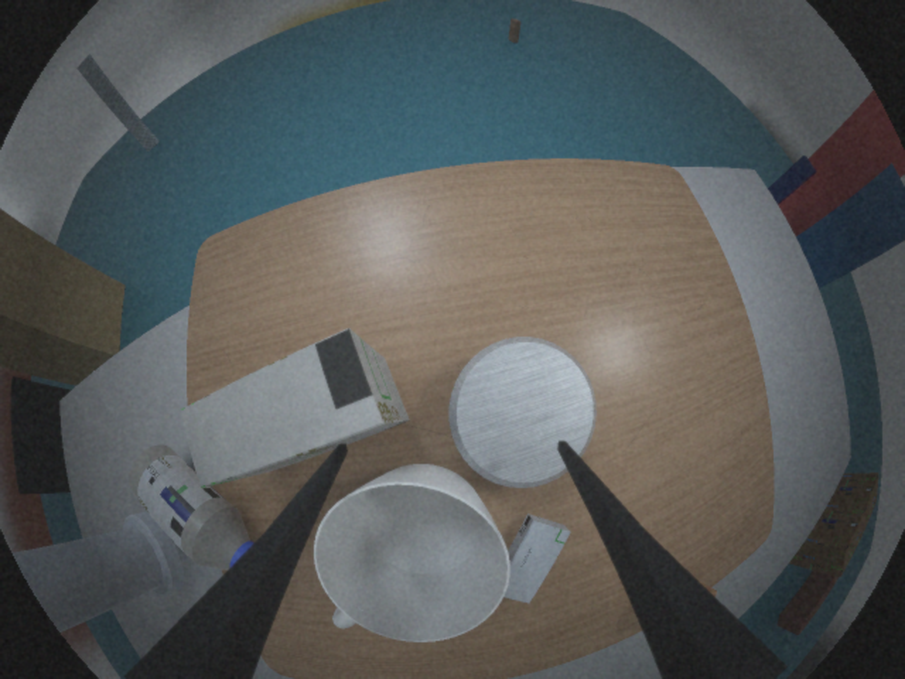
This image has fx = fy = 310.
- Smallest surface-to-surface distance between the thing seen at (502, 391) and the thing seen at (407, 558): 0.9 centimetres
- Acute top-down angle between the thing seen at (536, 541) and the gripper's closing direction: 65 deg
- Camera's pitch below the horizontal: 76 deg
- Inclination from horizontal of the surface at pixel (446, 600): 87 deg
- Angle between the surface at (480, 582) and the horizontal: 87 deg
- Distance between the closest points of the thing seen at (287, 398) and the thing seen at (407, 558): 2.2 centimetres
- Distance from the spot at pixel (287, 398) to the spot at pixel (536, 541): 16.2 centimetres
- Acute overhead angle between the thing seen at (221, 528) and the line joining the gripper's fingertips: 23 deg
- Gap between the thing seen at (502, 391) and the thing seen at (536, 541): 2.6 centimetres
